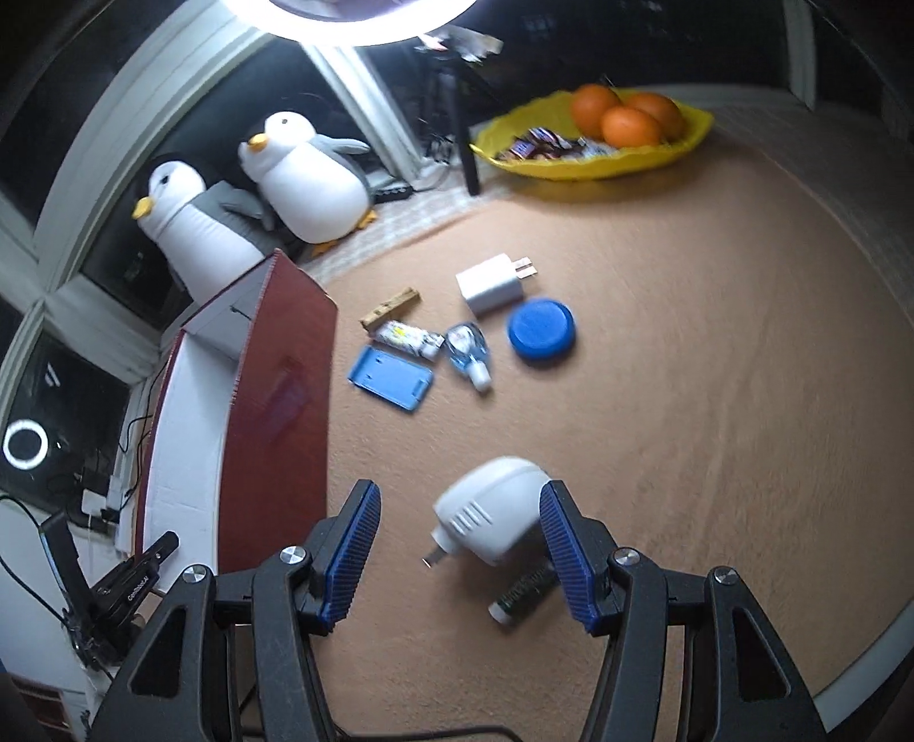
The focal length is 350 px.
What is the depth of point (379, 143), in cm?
39.0
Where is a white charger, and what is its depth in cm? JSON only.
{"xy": [490, 284], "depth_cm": 27.0}
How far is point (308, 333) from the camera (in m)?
0.305
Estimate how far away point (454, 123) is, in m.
0.309
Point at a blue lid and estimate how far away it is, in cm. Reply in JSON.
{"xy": [541, 326], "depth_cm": 24.8}
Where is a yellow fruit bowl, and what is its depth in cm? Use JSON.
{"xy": [550, 112], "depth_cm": 34.9}
